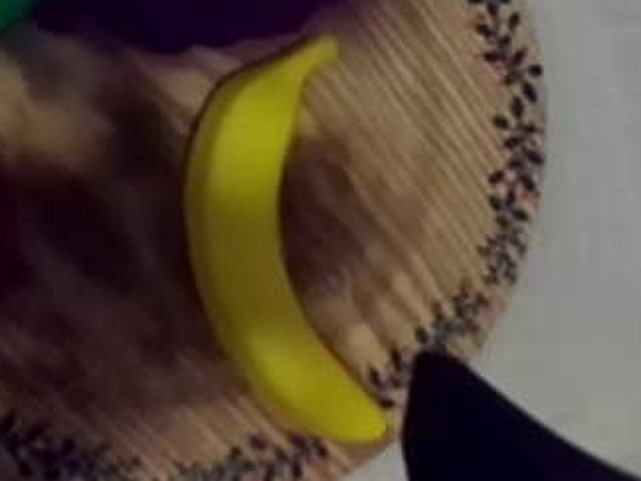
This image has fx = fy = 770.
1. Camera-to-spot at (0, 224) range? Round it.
Approximately 23 cm
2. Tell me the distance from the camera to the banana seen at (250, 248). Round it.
Approximately 25 cm
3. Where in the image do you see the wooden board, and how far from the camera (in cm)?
(410, 117), 30 cm
